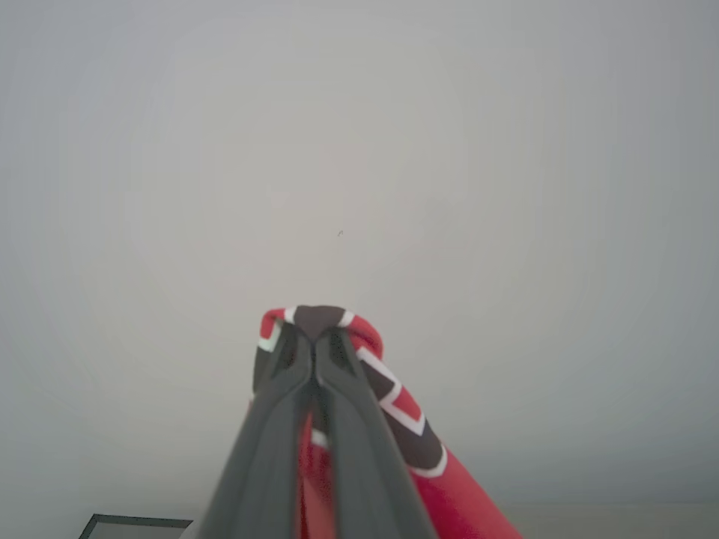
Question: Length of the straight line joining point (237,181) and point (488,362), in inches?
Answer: 15.7

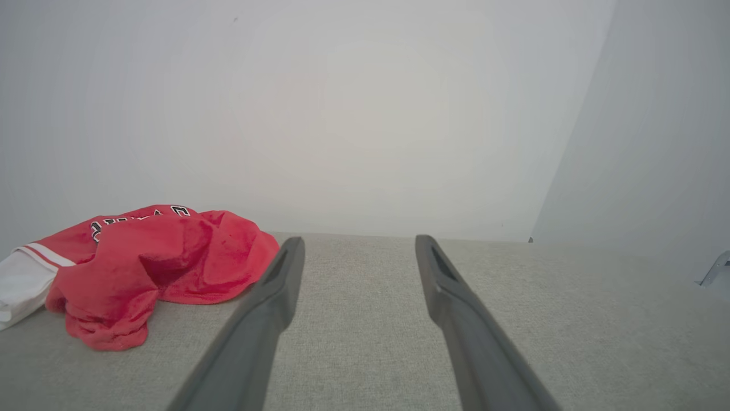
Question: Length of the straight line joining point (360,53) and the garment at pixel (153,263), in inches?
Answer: 18.6

